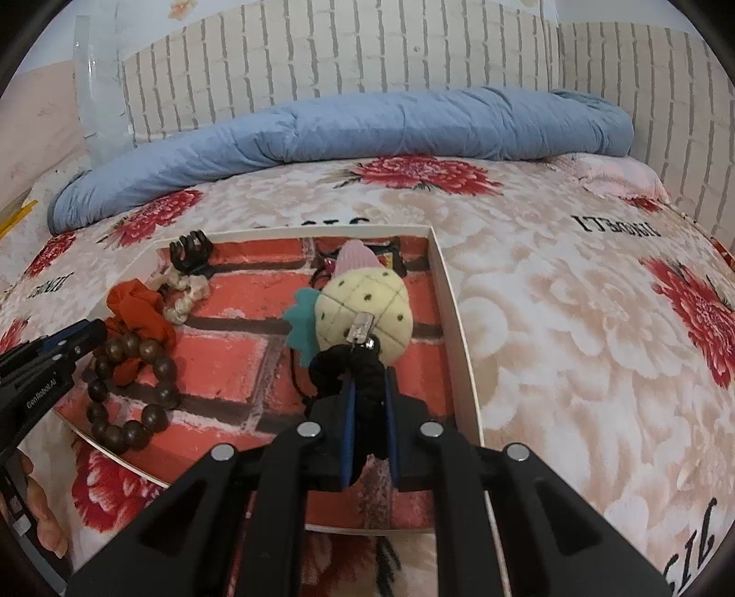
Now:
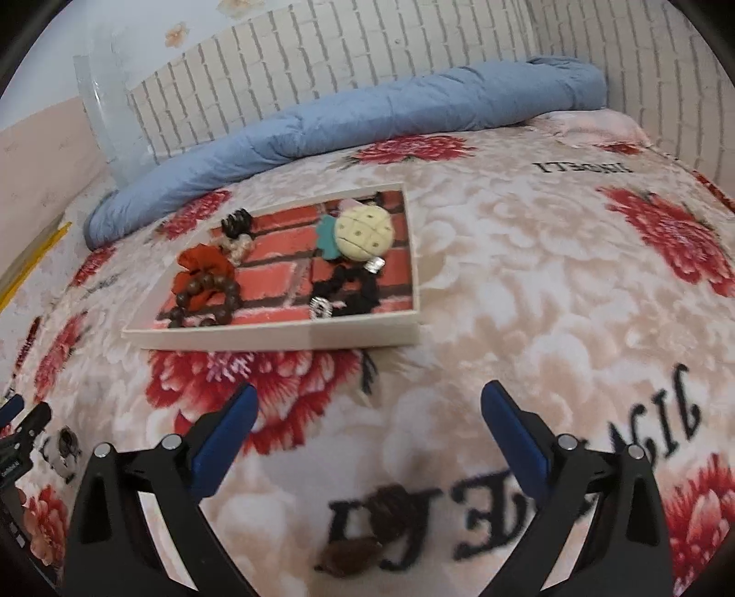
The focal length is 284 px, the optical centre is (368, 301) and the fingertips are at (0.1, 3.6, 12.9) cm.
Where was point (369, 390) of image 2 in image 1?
[389, 592]
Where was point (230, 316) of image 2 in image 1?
[166, 419]
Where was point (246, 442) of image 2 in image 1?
out of view
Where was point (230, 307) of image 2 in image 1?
[163, 406]
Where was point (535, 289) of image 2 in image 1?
[611, 433]
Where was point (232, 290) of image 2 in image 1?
[164, 377]
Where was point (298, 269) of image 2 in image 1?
[269, 354]
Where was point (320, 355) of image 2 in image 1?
[310, 529]
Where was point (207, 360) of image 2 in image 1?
[140, 484]
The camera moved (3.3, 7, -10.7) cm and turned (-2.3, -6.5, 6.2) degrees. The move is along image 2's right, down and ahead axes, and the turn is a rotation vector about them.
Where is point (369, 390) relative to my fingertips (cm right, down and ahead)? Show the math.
In image 1: (389, 592)
Lens distortion: too large to triangulate
Depth by eye ≈ 18.9 cm
Right of the camera ≈ 0.1 cm
Down from the camera ≈ 6.1 cm
From the fingertips = (right, down, depth) - fingertips = (0.1, 6.1, 18.9) - (0.1, 3.6, 12.9) = (0.0, 2.5, 6.0) cm
If I closed now, would that point be between the fingertips? no
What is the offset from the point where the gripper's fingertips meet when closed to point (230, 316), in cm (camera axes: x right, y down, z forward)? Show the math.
In image 1: (166, 419)
Lens distortion: too large to triangulate
Depth by eye ≈ 26.0 cm
Right of the camera ≈ -13.8 cm
Down from the camera ≈ 1.5 cm
From the fingertips = (right, down, depth) - fingertips = (-13.8, 1.5, 26.0) - (0.1, 3.6, 12.9) = (-13.9, -2.1, 13.1) cm
If I closed now, would that point be between the fingertips? no
